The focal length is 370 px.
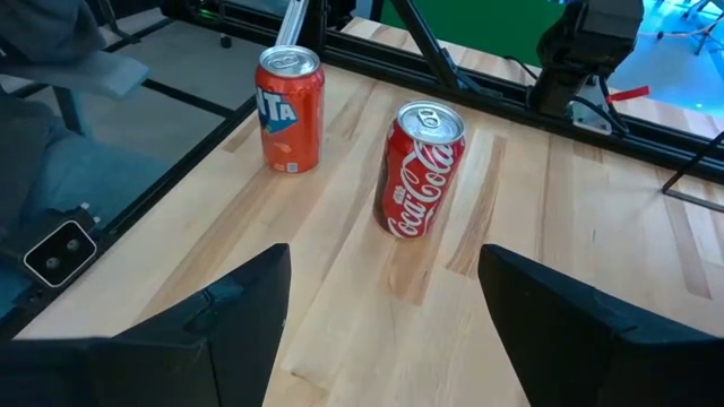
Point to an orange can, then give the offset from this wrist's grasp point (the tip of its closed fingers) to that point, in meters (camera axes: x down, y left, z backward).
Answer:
[290,110], offset (-0.101, 0.075, -0.231)

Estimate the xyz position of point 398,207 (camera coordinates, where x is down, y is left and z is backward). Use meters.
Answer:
(0.008, -0.035, -0.330)

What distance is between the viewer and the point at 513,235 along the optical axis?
1.258 feet

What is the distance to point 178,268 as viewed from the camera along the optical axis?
1.055 feet

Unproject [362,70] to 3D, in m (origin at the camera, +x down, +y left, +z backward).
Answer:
(-0.196, -0.004, -0.561)

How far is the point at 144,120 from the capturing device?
1.78m

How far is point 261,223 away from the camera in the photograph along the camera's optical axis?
363 mm

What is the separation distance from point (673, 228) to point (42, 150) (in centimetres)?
90.8

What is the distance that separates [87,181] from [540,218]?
66.0cm

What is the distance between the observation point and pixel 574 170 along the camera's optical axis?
465 millimetres

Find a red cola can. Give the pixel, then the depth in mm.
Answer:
(422, 170), 292 mm

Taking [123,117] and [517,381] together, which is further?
[123,117]

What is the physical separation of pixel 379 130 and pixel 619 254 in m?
0.30

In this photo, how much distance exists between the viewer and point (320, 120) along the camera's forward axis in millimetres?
375

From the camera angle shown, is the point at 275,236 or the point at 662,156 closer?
the point at 275,236

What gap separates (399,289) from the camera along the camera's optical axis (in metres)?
0.33

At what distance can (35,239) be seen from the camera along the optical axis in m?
0.27

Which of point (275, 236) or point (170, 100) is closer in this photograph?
point (275, 236)
